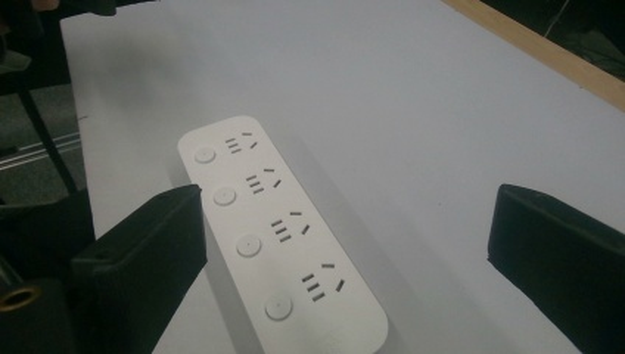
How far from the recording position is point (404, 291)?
8.69 inches

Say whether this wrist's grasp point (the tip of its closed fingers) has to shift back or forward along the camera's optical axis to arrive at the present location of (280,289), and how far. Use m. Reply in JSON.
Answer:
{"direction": "forward", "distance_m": 0.072}

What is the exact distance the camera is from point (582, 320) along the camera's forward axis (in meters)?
0.068

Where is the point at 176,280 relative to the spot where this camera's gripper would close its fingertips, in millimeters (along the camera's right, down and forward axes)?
(-41, 18, -36)

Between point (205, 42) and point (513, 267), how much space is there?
1.352 feet

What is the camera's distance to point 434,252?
0.239 m

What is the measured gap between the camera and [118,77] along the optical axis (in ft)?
1.142

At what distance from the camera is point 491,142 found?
12.35 inches

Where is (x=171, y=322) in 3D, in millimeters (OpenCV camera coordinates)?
(-88, 92, 201)

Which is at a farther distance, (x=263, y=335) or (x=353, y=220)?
(x=353, y=220)

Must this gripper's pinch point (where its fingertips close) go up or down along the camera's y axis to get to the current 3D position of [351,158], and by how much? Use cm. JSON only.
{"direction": "up", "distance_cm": 2.3}

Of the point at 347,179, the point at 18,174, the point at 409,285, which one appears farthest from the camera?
the point at 18,174

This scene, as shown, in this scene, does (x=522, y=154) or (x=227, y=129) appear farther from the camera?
(x=522, y=154)

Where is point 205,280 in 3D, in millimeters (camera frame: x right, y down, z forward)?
(-72, 71, 218)

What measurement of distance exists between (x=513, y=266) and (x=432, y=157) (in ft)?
0.739

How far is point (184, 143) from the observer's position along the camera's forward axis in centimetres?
25.1

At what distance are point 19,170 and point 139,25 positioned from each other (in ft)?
3.490

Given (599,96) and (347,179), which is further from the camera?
(599,96)

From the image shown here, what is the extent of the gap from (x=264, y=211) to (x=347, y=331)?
9.0 cm

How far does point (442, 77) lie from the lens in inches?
14.80

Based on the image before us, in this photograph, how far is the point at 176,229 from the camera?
76 millimetres

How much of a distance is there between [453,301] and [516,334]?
42 millimetres

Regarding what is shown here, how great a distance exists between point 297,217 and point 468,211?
14.7cm

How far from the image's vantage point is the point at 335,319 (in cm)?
17.6

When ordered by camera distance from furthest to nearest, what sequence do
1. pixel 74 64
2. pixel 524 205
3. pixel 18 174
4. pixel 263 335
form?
pixel 18 174, pixel 74 64, pixel 263 335, pixel 524 205

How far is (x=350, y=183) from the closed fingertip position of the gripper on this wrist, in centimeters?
16.4

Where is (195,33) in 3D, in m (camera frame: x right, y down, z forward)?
(-0.150, -0.184, 0.409)
